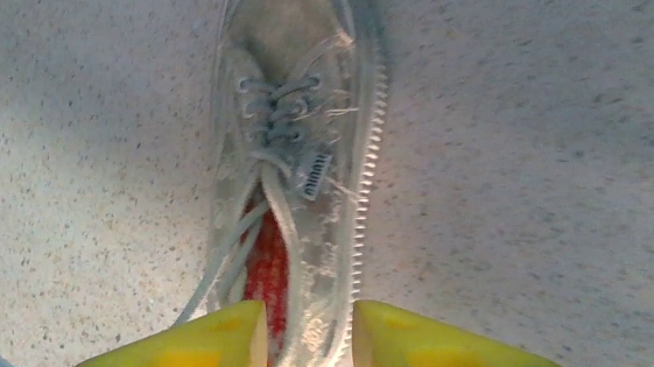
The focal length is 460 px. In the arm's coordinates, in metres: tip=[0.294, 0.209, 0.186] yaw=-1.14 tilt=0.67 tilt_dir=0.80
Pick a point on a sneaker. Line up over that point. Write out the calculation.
Sneaker: at (290, 181)
Spot straight below the gripper: (395, 261)
Offset right in the image ≈ -0.040 m
Offset up in the image ≈ 0.042 m
Image right, in the arm's axes = (cos(yaw), sin(yaw)) = (cos(-1.14), sin(-1.14)) = (0.418, -0.909)
Image up, in the arm's axes = (-sin(yaw), cos(yaw)) = (0.909, 0.418)
Move = offset right × image right + offset up × image up = -0.040 × (0.418, -0.909) + 0.042 × (0.909, 0.418) = (0.021, 0.054) m
Goal = tip + move = (0.294, 0.209) + (0.021, 0.054) = (0.315, 0.263) m
Length of the move = √(0.021² + 0.054²) = 0.058 m
Lined up already (within 0.02 m)? 0.058 ≥ 0.02, so no
